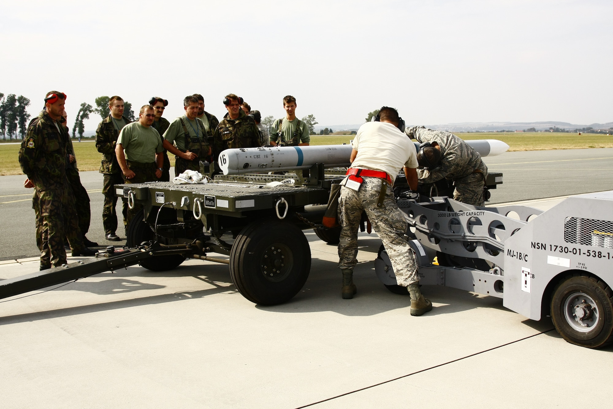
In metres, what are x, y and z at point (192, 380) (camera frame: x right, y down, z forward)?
(-0.73, 1.13, 3.50)

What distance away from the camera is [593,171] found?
20844 mm

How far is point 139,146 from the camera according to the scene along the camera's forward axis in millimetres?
7883

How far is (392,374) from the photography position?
3.54 meters

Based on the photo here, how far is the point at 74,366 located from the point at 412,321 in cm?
266

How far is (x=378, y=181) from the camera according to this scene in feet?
16.5

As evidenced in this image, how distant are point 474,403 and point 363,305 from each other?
2.04 m

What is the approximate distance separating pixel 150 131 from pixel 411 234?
435 centimetres

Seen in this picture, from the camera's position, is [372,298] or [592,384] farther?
[372,298]

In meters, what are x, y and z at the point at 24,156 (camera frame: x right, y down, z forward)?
(-3.15, -0.53, 6.10)

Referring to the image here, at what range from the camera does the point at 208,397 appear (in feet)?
10.7

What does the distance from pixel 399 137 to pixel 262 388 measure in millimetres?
2749

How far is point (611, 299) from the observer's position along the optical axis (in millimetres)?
3779

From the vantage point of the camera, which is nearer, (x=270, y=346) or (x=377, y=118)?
(x=270, y=346)

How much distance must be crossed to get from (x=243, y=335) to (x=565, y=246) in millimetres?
2526

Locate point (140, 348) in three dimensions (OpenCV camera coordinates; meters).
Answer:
(-1.24, 1.07, 4.07)

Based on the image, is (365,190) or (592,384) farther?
(365,190)

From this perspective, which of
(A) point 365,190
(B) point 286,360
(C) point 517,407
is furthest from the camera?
(A) point 365,190

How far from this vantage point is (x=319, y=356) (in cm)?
386

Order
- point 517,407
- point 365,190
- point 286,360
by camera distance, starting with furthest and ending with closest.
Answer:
point 365,190 → point 286,360 → point 517,407

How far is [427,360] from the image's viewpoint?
148 inches

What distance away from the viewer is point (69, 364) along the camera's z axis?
3775 mm

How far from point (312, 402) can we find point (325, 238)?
16.9 ft
